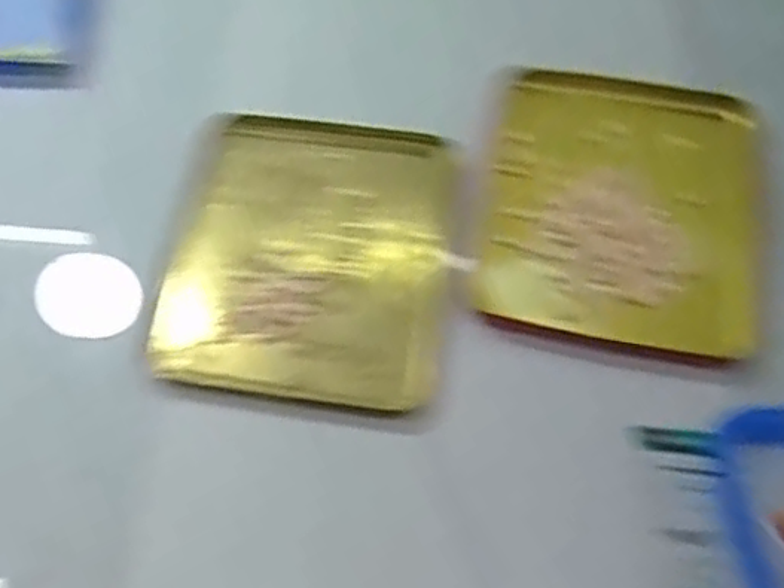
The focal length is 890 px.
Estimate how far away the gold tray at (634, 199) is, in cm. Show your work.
Opposite edges: (478, 218), (762, 218)
Actual span ≈ 21.3 cm
Span in the image = 762 - 478 = 284 px
Distance = focal length × actual span / span in the image = 890 × 21.3 / 284 = 66.8 cm
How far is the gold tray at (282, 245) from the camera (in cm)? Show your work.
Opposite edges: (170, 253), (448, 290)
Actual span ≈ 21.1 cm
Span in the image = √((448 - 170)² + (290 - 253)²) = 280 px
Distance = focal length × actual span / span in the image = 890 × 21.1 / 280 = 67.1 cm
